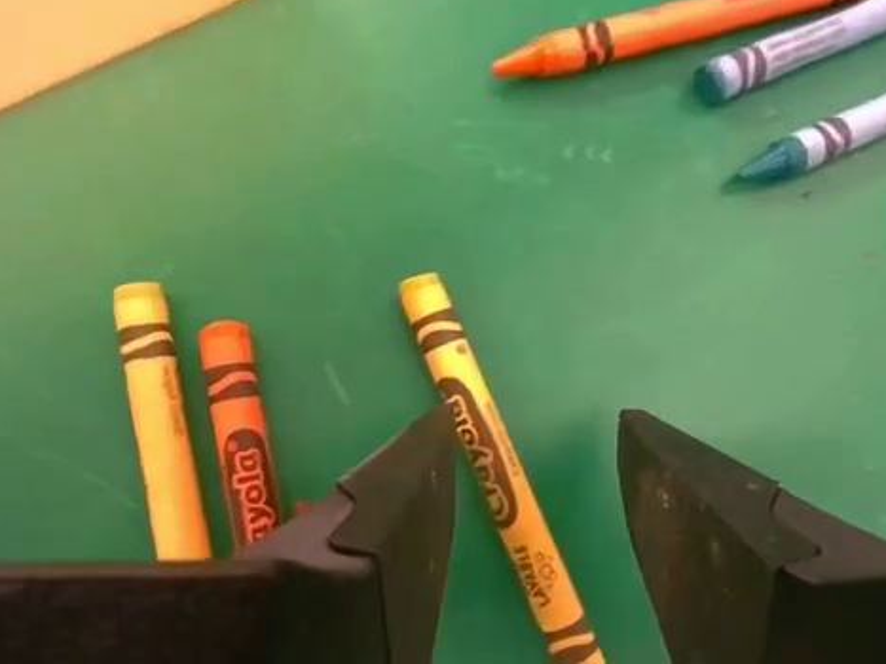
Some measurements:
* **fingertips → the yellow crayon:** 0.5 inches.
